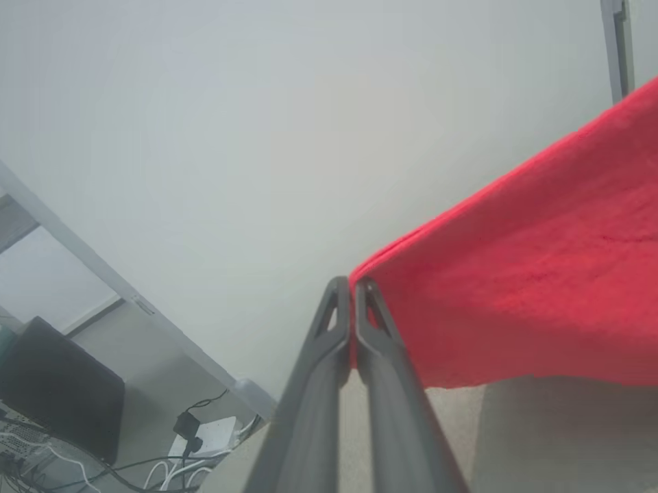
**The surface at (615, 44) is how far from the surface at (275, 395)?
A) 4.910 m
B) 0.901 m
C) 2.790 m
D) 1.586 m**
B) 0.901 m

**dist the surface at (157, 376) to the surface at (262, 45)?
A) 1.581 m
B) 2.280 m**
A) 1.581 m

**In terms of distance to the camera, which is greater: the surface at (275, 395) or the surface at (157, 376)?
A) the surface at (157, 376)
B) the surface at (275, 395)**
A) the surface at (157, 376)

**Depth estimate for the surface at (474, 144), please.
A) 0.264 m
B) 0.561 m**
B) 0.561 m

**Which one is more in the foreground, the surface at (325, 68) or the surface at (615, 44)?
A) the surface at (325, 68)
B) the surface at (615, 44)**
A) the surface at (325, 68)

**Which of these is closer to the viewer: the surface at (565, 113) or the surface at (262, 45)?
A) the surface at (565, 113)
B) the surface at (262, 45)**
B) the surface at (262, 45)

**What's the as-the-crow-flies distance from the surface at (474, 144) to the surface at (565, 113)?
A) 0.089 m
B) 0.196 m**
B) 0.196 m

